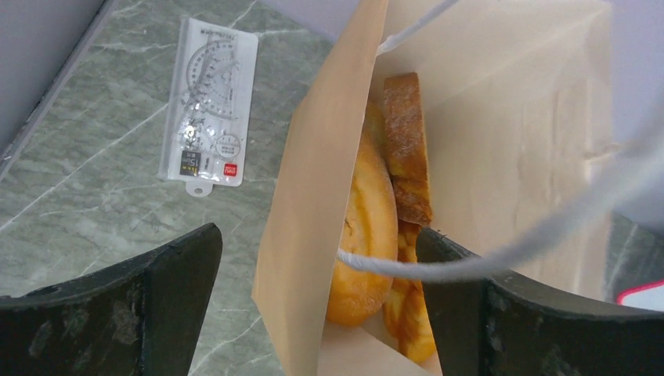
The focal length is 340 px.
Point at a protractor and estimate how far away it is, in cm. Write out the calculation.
Position in the image: (207, 103)
Endpoints: (197, 196), (222, 27)
Span in the image = √((222 - 197)² + (196 - 27)²) = 171 px
Real span ≈ 18.9 cm
Depth = focal length × real span / span in the image = 340 × 18.9 / 171 = 37.6 cm
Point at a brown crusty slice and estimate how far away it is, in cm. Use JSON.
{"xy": [408, 150], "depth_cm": 21.2}
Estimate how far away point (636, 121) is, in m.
0.356
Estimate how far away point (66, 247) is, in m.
0.311
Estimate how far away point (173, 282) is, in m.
0.101
